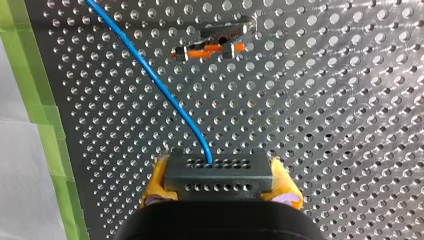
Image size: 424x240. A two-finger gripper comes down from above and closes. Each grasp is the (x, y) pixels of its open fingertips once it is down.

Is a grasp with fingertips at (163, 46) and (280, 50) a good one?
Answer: Yes

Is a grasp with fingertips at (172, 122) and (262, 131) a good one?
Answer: No

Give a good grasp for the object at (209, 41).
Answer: [[216, 15], [221, 69]]

